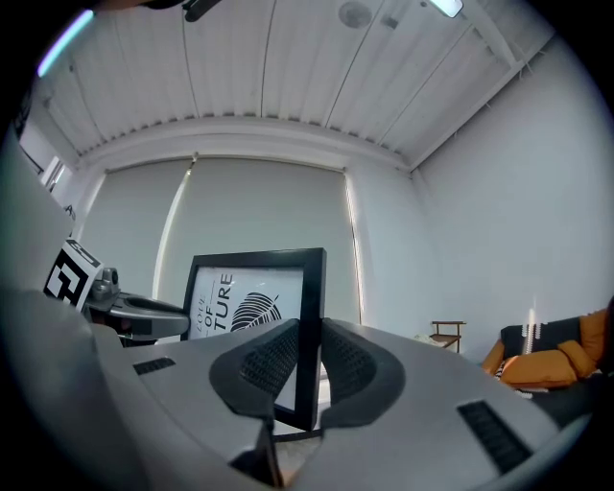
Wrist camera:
point (197, 231) depth value: 116 cm
point (349, 304) distance to camera: 130 cm
range to point (417, 222): 156 cm
point (205, 130) camera distance: 120 cm
point (197, 231) distance from point (349, 304): 159 cm
distance point (205, 130) to point (434, 302): 325 cm
point (328, 147) distance from point (247, 206): 118 cm
